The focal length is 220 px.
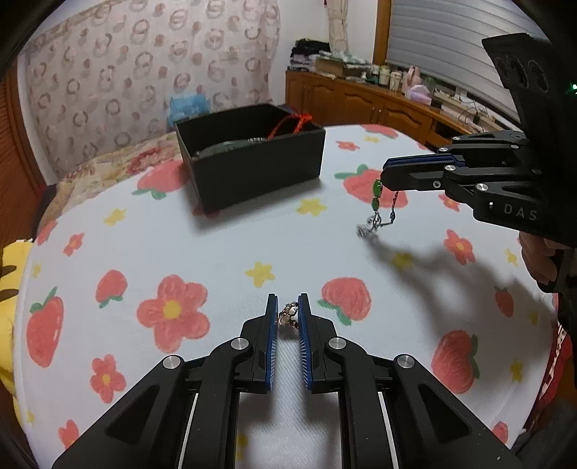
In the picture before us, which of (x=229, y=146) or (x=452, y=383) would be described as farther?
(x=229, y=146)

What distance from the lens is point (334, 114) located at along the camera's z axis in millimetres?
1515

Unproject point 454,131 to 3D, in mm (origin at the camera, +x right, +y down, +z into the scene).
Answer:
(940, -646, 862)

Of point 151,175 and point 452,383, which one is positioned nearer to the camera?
point 452,383

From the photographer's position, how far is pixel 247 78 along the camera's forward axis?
1.569m

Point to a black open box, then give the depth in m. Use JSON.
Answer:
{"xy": [252, 169], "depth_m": 0.182}

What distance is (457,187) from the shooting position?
0.095 meters

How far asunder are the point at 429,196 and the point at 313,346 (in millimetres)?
242

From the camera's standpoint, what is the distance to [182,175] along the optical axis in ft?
0.770

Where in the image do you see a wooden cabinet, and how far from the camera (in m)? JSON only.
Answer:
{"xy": [360, 105], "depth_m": 1.265}

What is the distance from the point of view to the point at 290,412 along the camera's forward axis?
95 millimetres

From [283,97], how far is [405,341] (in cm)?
240.0

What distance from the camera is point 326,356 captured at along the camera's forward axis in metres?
0.076

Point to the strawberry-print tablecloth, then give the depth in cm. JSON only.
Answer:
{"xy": [216, 245], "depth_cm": 16.8}

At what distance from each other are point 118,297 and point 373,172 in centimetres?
29.5

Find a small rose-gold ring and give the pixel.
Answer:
[288, 318]

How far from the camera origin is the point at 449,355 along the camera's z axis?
0.365 feet

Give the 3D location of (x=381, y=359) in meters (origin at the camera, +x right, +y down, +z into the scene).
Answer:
(0.036, 0.044, 0.072)

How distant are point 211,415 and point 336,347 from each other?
2.00 inches

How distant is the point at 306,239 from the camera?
0.577 ft

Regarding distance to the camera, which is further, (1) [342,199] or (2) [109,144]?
(2) [109,144]
